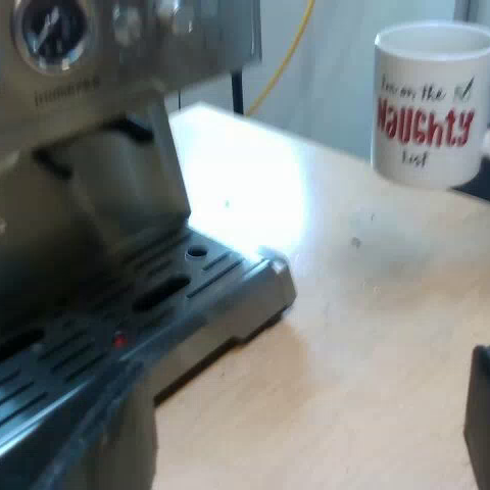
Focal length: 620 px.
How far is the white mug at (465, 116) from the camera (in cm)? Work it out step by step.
True size: about 11.1 cm
Opposite edges: (463, 184), (468, 24)
Size in pixels = sqrt((468 - 463)^2 + (184 - 24)^2) = 160 px
Depth = focal length * true size / size in pixels = 620 * 11.1 / 160 = 43.0 cm
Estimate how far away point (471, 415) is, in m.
0.118
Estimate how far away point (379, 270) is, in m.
0.609
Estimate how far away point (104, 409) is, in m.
0.095
